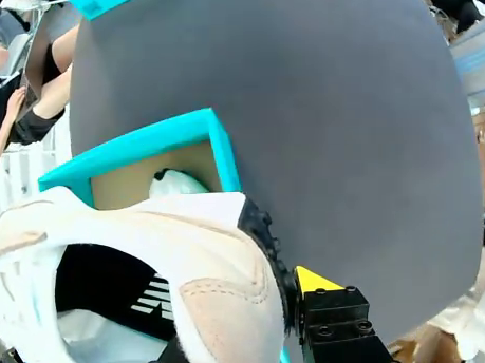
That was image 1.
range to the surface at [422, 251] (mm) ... 361
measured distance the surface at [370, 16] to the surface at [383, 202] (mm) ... 423
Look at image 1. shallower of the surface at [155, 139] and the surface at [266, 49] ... surface at [155, 139]
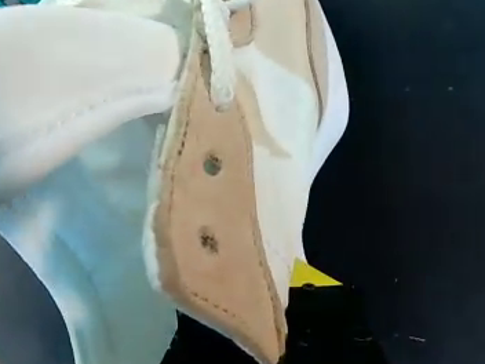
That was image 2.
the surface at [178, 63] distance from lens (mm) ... 76
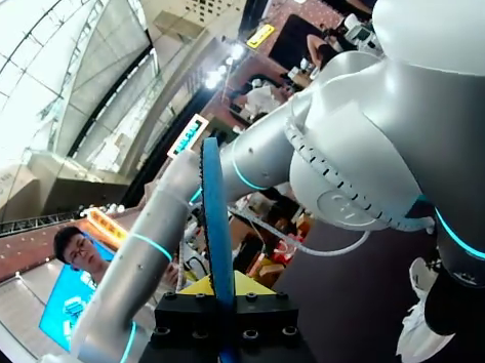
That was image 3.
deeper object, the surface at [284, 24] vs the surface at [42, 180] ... surface at [284, 24]
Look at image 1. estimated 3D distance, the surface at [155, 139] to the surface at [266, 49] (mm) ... 254
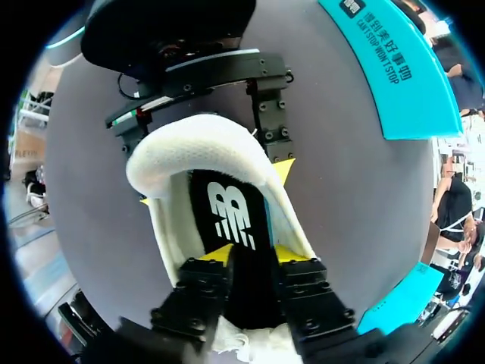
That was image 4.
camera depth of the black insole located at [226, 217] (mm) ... 116
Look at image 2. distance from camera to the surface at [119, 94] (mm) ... 68
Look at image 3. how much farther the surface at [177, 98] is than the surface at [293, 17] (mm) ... 1435
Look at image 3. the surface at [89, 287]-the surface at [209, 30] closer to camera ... surface at [89, 287]
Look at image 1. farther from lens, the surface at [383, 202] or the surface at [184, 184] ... surface at [383, 202]
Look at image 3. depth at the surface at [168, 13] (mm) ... 4726
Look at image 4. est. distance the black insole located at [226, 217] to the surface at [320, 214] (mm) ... 116
